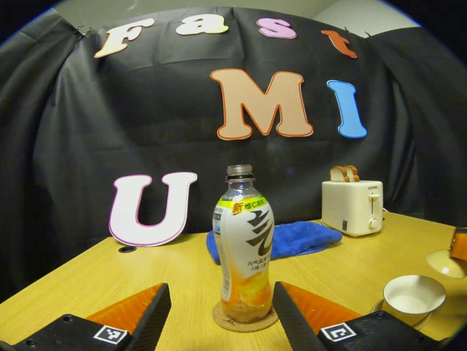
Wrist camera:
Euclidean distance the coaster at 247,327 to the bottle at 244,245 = 12 centimeters
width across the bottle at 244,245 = 5 centimeters
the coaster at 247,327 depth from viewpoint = 19 centimeters
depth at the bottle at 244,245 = 18 centimeters
